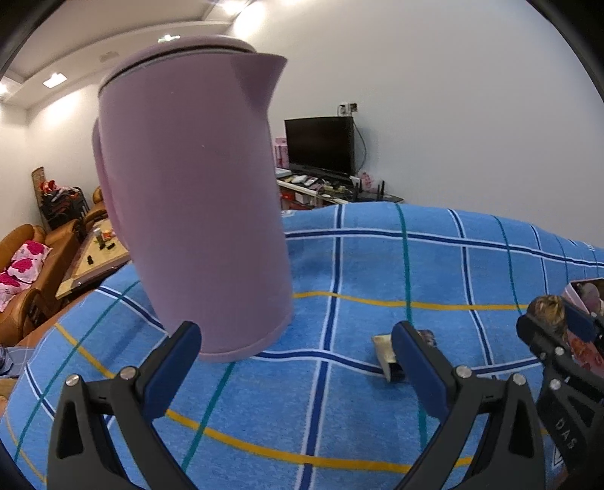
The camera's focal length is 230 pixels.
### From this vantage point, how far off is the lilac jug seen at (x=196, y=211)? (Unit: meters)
0.117

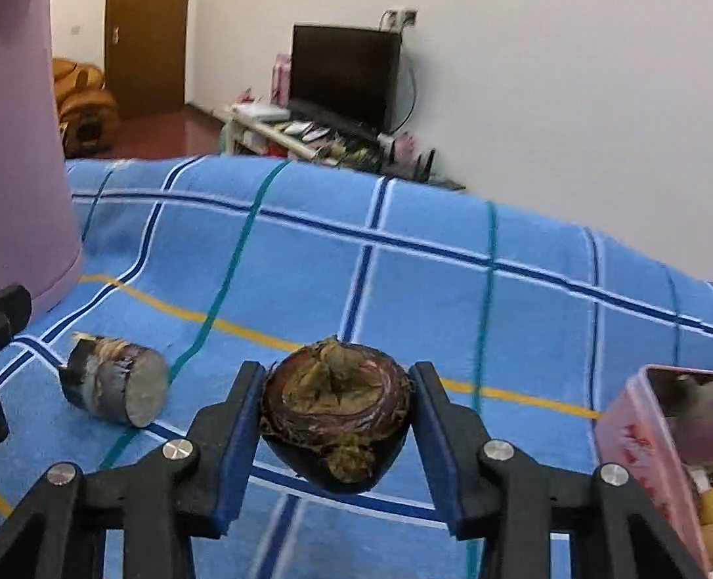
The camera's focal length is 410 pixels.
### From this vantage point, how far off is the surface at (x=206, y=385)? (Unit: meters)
0.189

